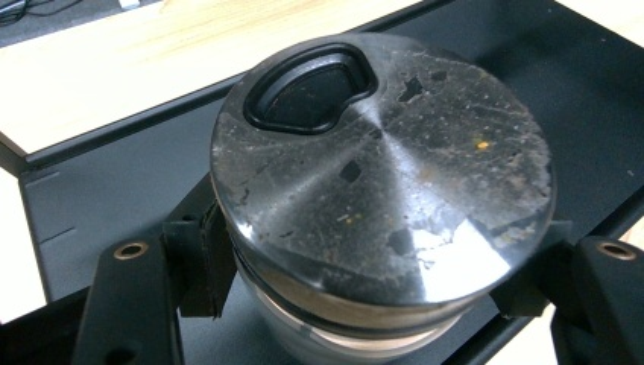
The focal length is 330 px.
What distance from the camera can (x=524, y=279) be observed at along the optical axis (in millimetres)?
77

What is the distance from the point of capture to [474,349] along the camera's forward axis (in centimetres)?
15.4

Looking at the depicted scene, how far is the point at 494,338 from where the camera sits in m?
0.160

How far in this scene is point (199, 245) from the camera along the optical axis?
2.97 inches

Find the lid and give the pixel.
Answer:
(380,175)

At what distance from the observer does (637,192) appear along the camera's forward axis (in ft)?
0.698

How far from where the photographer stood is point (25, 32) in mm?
1413

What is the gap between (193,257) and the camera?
76 millimetres
